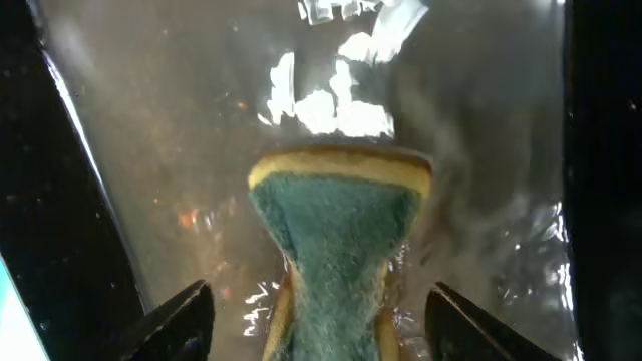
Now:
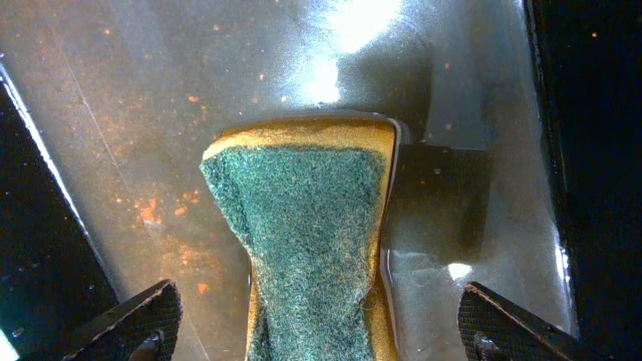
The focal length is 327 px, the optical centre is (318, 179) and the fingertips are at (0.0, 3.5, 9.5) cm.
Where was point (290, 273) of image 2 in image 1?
[323, 296]
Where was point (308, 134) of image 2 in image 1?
[351, 165]
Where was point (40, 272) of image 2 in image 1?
[69, 264]
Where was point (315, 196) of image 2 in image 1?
[356, 226]
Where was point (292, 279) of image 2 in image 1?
[324, 301]
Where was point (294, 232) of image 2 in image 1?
[332, 257]
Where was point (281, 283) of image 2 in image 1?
[313, 303]
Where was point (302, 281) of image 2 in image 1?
[333, 305]
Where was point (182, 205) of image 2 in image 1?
[217, 214]
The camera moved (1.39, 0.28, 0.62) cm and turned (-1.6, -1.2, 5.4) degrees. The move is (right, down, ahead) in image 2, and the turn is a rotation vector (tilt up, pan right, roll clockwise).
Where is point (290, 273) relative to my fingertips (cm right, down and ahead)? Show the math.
Match in image 1: (323, 296)
Lens distortion: small
Corrected for the turn = (323, 296) rotated by (1.6, 1.2, -5.4) degrees = (340, 285)
Parallax in x = 340 - 290 = 50 px
Pixels from centre = 340 - 318 = 22 px
Depth = (focal length * move right - pixels from centre * move ahead) / parallax = (327 * 1.39 - 22 * 0.62) / 50 = (454.53 - 13.64) / 50 = 440.89 / 50 = 8.8 cm
Right of the camera = (x - centre x) * depth / focal length = (290 - 318) * 8.8 / 327 = -0.8 cm
Down from the camera = (y - centre y) * depth / focal length = (273 - 179) * 8.8 / 327 = 2.5 cm
From the fingertips = (right, down, depth) - fingertips = (-0.8, 2.5, 8.8) - (0.0, 3.5, 9.5) = (-0.8, -1.0, -0.7) cm
Between the fingers? maybe
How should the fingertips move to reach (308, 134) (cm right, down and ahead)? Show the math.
Match in image 1: (351, 165)
Lens distortion: small
Corrected for the turn = (351, 165) rotated by (1.6, 1.2, -5.4) degrees = (356, 152)
Parallax in x = 356 - 308 = 48 px
Pixels from centre = 356 - 318 = 38 px
Depth = (focal length * move right - pixels from centre * move ahead) / parallax = (327 * 1.39 - 38 * 0.62) / 48 = (454.53 - 23.56) / 48 = 430.97 / 48 = 9.0 cm
Right of the camera = (x - centre x) * depth / focal length = (308 - 318) * 9.0 / 327 = -0.3 cm
Down from the camera = (y - centre y) * depth / focal length = (134 - 179) * 9.0 / 327 = -1.2 cm
From the fingertips = (right, down, depth) - fingertips = (-0.3, -1.2, 9.0) - (0.0, 3.5, 9.5) = (-0.3, -4.7, -0.5) cm
Between the fingers? no
